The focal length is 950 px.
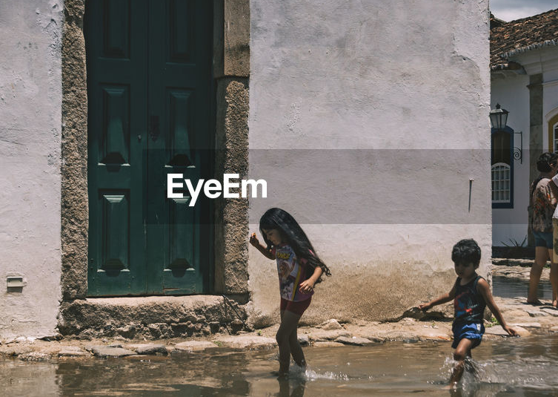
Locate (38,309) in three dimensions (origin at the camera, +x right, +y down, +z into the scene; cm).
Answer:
(-177, 82, 701)

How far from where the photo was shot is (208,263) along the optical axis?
7.75 m

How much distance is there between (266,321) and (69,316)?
158 cm

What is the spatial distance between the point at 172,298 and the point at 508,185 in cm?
1695

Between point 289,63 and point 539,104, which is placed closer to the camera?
point 289,63

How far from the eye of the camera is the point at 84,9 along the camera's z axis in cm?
714

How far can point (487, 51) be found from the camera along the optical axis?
848cm

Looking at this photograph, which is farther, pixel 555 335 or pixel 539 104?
pixel 539 104

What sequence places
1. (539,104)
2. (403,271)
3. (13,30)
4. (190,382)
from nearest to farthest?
1. (190,382)
2. (13,30)
3. (403,271)
4. (539,104)

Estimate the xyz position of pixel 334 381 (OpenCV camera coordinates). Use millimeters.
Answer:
(338, 1108, 5759)

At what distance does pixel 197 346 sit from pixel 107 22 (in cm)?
261

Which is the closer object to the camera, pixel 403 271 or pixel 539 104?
pixel 403 271

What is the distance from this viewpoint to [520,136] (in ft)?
73.5

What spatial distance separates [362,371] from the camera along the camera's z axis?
241 inches

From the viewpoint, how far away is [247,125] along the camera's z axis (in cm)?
761

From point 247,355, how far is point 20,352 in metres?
1.59

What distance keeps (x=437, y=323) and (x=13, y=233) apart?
365cm

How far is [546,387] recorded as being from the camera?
18.1ft

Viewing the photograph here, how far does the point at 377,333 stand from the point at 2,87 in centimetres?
349

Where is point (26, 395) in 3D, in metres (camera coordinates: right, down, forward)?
(-1.39, 1.08, 5.21)

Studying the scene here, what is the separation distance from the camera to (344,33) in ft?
26.1

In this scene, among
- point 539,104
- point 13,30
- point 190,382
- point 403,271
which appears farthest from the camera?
point 539,104

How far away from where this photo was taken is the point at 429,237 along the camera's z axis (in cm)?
826
